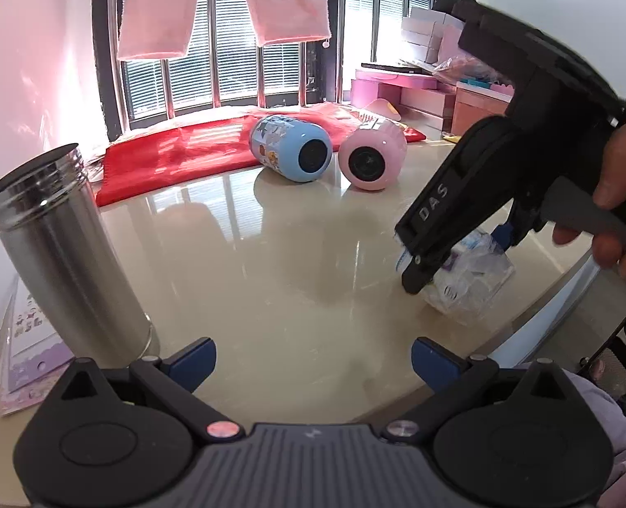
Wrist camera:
Q: What's the camera's distance to pixel x=540, y=105, in mm? No need to be exact.
A: Depth: 93 mm.
Q: Determine whether the pink cup at x=374, y=158 or the tall steel flask at x=65, y=261 is closer to the camera.
A: The tall steel flask is closer to the camera.
Q: Less than 300 mm between the lens and the red cloth at x=180, y=154? Return a boolean.
A: false
Q: Need to know how much deeper the blue cup at x=291, y=148 is than pixel x=310, y=415. Answer in mm. No need to be exact.
A: The blue cup at x=291, y=148 is 208 mm farther back.
Q: Estimate the distance between the camera and pixel x=120, y=105. Answer in mm. No need to be exact.
A: It's about 652 mm away.
